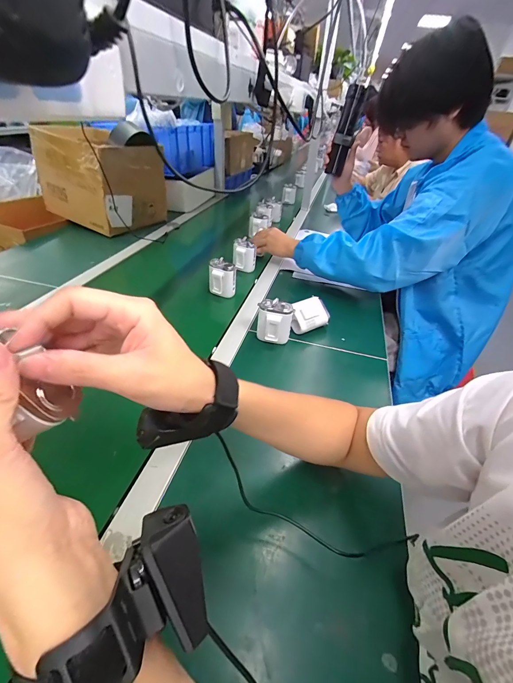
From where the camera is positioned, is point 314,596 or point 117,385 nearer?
point 117,385

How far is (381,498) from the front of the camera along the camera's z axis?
0.400 meters

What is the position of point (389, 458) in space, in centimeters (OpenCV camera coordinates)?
(13.8, 12.1, 32.2)

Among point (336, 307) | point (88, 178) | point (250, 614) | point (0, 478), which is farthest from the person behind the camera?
point (88, 178)

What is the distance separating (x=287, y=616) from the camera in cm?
31.1

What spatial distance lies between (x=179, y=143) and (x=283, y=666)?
1517 millimetres

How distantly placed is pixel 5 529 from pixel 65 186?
1.202 meters

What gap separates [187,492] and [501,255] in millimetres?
880

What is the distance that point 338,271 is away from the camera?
774 millimetres

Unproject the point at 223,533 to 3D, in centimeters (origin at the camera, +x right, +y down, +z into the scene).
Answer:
(-3.8, 22.4, 36.2)

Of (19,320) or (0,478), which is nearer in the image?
(0,478)

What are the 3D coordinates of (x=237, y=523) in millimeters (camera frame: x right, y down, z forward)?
(-23, 219, 373)

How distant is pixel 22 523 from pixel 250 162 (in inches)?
82.78

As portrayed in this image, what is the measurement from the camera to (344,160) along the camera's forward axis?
982 mm

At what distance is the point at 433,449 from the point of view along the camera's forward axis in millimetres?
282

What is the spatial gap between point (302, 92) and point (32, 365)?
946mm

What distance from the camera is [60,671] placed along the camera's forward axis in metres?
0.126

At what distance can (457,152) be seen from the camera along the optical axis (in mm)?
717

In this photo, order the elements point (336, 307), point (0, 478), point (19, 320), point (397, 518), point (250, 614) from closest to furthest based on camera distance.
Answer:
point (0, 478) < point (19, 320) < point (250, 614) < point (397, 518) < point (336, 307)

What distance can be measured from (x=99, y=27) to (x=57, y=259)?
1.049 meters

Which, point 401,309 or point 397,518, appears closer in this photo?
point 397,518

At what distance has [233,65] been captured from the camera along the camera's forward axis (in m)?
0.439

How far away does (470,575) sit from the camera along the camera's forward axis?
227mm
